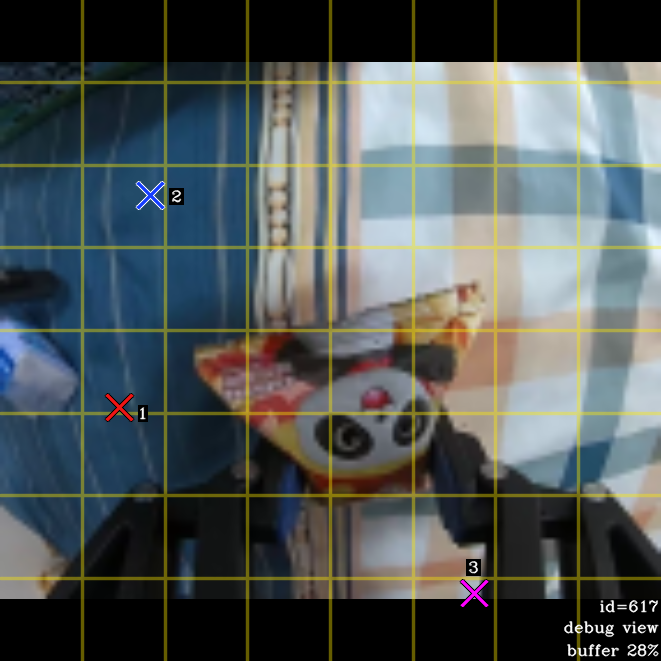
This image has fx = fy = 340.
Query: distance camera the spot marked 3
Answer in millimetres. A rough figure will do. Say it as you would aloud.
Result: one hundred seventy-one millimetres
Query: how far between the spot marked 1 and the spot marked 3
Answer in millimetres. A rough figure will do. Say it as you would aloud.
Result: two hundred sixty-three millimetres
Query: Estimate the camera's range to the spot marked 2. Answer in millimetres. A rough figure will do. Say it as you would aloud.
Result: one hundred forty-eight millimetres
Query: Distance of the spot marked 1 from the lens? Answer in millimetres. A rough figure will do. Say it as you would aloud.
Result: one hundred seventy-seven millimetres
